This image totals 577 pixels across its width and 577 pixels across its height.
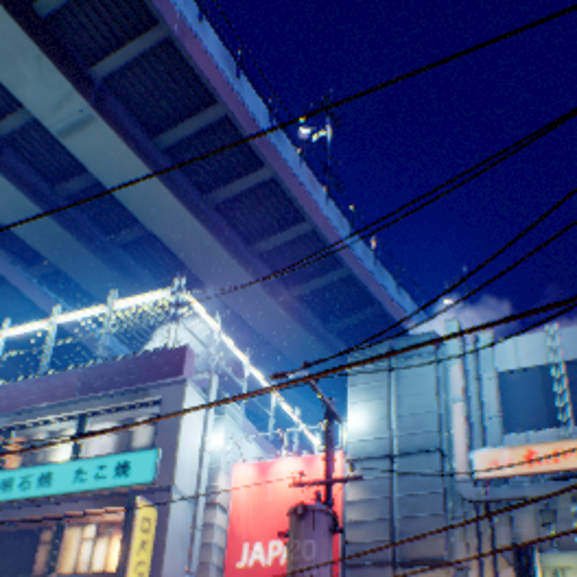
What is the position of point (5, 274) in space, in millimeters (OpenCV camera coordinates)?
(-15403, -644, 37817)

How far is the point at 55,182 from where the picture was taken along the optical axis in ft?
100

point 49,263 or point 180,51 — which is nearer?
point 180,51

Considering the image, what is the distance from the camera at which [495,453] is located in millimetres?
15066

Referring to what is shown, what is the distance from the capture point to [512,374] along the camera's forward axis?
1645 centimetres

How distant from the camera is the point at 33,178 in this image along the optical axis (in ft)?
98.1

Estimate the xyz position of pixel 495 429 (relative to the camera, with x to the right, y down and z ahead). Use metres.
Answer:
(4.56, 3.18, 15.51)

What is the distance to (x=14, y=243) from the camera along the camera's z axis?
34.0 meters

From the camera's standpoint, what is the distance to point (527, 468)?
14593 millimetres

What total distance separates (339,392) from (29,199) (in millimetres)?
20161

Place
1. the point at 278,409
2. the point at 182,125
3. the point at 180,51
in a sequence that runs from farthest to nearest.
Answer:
1. the point at 278,409
2. the point at 182,125
3. the point at 180,51

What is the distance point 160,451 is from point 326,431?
188 inches

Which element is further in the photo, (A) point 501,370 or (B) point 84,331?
(B) point 84,331

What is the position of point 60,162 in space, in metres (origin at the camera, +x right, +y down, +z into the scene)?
(-9.51, -5.01, 29.81)

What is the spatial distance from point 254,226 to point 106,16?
10.7m

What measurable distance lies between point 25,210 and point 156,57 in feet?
28.5

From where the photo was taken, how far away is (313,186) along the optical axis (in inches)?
1297

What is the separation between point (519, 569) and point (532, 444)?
3.32 metres

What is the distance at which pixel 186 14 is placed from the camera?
26333 mm

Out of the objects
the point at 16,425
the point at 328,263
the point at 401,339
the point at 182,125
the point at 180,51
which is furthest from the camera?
the point at 328,263

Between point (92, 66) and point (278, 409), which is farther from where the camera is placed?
point (278, 409)

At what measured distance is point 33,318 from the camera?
135 feet

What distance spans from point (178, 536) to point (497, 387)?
823cm
